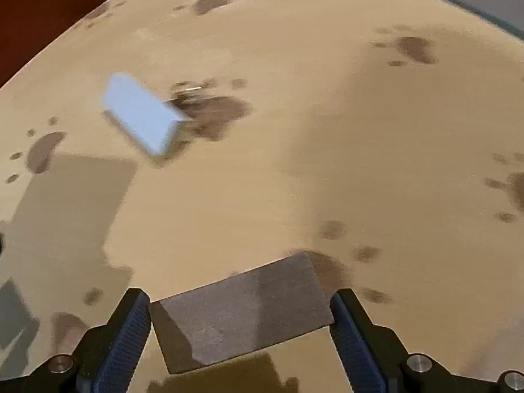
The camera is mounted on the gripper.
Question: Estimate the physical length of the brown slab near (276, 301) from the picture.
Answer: Maybe 0.056 metres.

